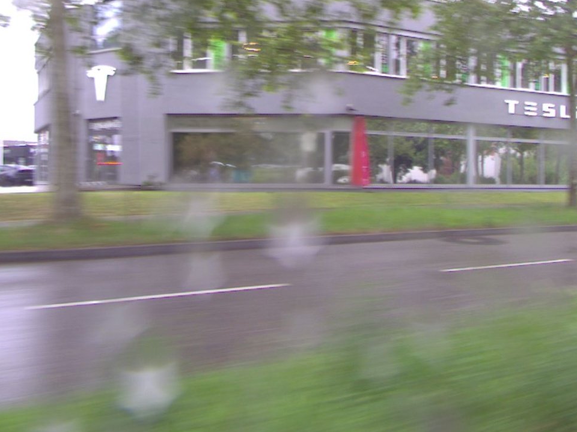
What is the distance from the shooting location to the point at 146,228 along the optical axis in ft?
35.2

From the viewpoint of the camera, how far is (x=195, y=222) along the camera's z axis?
38.3ft

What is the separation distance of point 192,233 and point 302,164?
14729 millimetres

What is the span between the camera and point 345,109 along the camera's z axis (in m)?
25.0

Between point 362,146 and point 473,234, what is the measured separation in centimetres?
1071

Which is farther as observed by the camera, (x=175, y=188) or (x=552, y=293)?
(x=175, y=188)

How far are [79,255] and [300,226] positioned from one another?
14.6ft

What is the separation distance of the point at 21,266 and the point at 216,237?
335 centimetres

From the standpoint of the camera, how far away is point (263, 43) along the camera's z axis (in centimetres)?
1719

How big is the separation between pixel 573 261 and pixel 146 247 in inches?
279

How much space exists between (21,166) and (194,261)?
117ft

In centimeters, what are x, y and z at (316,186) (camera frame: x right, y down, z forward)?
(115, -123, 2512)

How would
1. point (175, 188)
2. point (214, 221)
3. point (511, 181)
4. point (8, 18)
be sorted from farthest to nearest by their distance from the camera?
point (511, 181) > point (175, 188) > point (8, 18) > point (214, 221)

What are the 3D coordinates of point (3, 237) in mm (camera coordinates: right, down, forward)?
(-4482, 335, 9086)

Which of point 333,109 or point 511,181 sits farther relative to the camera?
point 511,181

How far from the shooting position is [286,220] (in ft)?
41.1

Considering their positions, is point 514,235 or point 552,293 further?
point 514,235

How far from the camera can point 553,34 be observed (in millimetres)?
16414

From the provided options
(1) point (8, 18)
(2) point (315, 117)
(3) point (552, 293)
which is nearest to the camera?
(3) point (552, 293)

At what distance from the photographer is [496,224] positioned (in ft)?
47.6

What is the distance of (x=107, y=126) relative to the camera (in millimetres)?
26629

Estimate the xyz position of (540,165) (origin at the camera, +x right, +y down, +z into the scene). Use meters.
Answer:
(12.94, -2.55, 31.35)

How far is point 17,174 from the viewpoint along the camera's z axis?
130 feet
